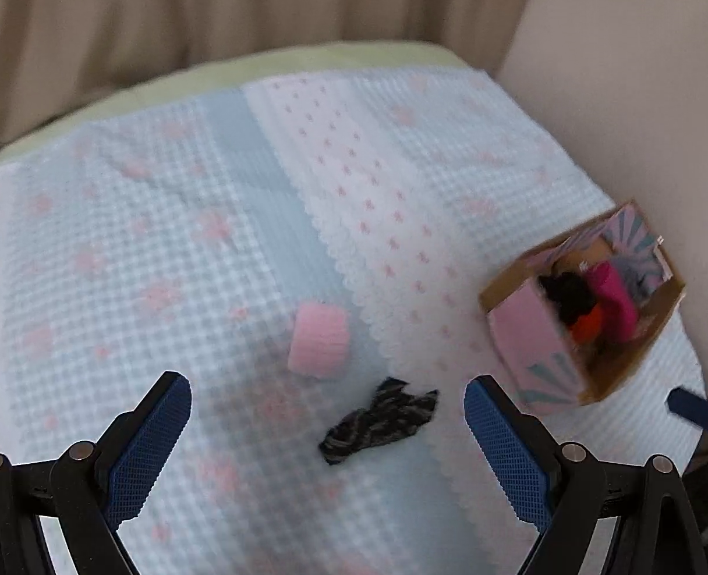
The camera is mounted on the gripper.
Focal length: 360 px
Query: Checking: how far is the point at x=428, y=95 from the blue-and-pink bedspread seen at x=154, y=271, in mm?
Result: Roughly 558 mm
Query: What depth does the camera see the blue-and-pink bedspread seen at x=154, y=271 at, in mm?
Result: Roughly 360 mm
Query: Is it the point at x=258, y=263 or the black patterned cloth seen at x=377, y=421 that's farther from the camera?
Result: The point at x=258, y=263
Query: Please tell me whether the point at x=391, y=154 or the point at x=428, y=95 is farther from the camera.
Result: The point at x=428, y=95
